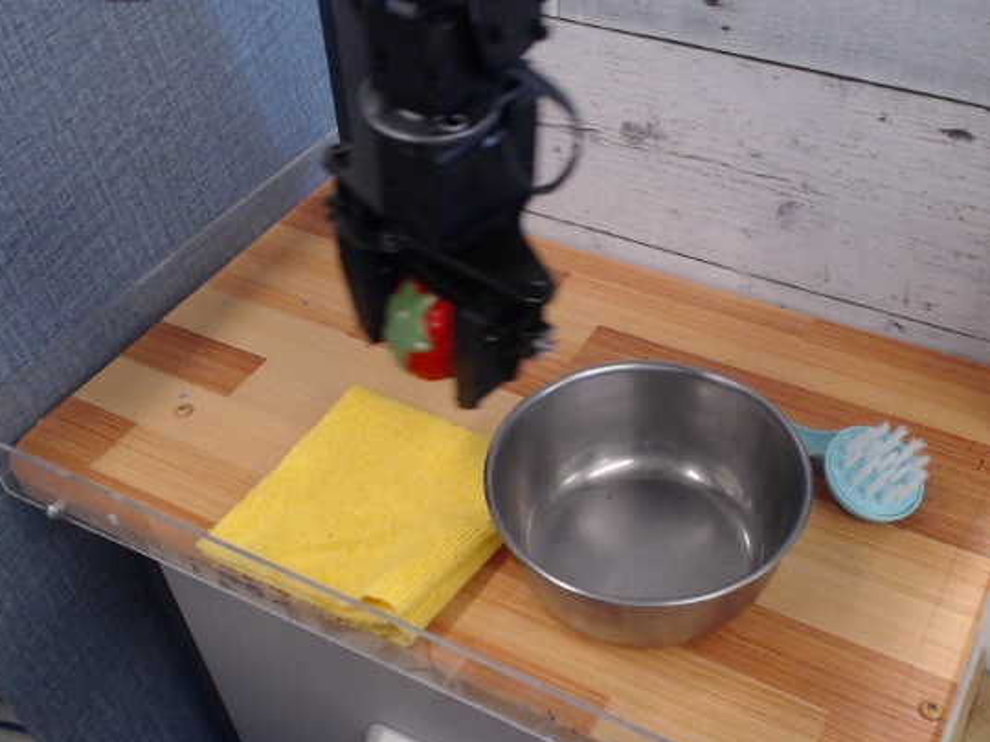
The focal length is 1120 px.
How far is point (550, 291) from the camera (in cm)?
34.3
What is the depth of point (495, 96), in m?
0.328
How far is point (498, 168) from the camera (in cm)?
35.2
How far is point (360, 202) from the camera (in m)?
0.380
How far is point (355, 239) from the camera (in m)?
0.378
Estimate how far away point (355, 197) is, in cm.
38.2
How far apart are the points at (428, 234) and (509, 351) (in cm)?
6.0
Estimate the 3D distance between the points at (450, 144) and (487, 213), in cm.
3.8
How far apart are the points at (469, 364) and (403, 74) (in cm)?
9.8
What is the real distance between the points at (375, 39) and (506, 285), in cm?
8.0
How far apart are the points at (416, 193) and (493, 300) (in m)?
0.041
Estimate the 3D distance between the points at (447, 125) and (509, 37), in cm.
3.0
